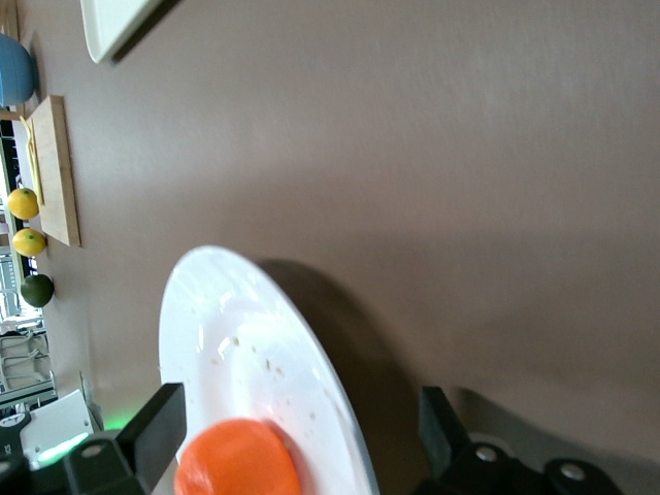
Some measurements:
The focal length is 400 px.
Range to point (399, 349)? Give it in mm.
Around 176 millimeters
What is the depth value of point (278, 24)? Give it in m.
Around 0.209 meters
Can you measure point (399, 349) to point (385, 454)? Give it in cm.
Around 5.6 centimeters
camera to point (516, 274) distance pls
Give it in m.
Around 0.133 meters
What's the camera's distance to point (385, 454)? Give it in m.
Around 0.190 meters
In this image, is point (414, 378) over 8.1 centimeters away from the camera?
Yes
